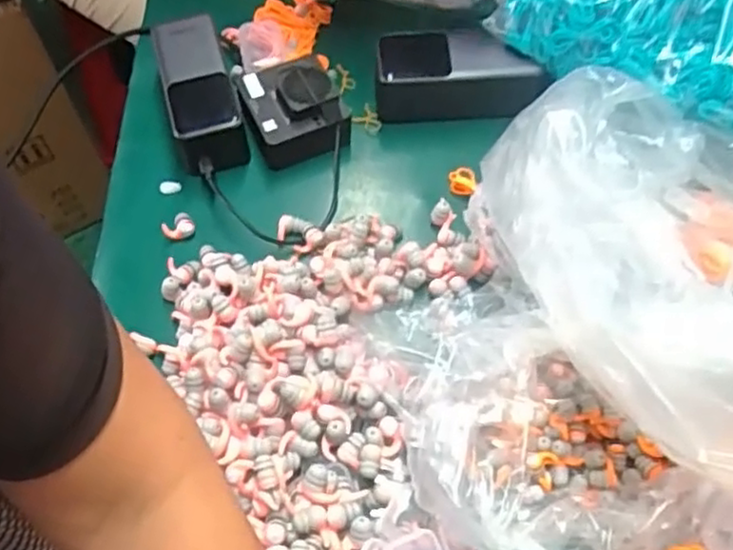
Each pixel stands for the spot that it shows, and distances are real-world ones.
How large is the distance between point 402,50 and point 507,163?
0.626 ft

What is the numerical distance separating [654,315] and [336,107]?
0.277 metres

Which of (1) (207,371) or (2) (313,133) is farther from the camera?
(2) (313,133)

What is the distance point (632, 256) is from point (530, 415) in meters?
0.111

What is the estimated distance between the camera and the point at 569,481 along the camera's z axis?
0.420m

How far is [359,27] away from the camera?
0.631 metres

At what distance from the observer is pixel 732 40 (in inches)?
18.36

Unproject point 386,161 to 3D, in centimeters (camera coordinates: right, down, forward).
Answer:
(1.6, -9.0, 55.0)

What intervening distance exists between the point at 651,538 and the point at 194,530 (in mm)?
256

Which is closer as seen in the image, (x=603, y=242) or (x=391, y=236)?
(x=603, y=242)

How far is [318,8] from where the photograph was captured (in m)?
0.621

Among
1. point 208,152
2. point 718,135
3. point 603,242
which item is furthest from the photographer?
point 208,152

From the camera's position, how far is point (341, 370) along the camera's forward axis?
0.432 m

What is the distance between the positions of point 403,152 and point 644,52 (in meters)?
0.183

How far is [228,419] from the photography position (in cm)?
41.4

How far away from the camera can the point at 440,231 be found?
1.673 ft

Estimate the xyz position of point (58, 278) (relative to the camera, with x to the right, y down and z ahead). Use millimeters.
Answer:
(-115, 1, 250)

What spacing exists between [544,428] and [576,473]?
0.032 meters

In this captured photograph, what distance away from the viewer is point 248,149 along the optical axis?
21.45 inches

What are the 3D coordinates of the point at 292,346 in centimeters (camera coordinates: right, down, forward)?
(-4.7, 4.5, 43.4)

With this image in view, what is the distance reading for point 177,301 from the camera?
1.609 ft

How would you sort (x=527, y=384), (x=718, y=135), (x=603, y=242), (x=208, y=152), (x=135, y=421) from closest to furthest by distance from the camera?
(x=135, y=421) → (x=603, y=242) → (x=527, y=384) → (x=718, y=135) → (x=208, y=152)

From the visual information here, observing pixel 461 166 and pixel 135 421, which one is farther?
pixel 461 166
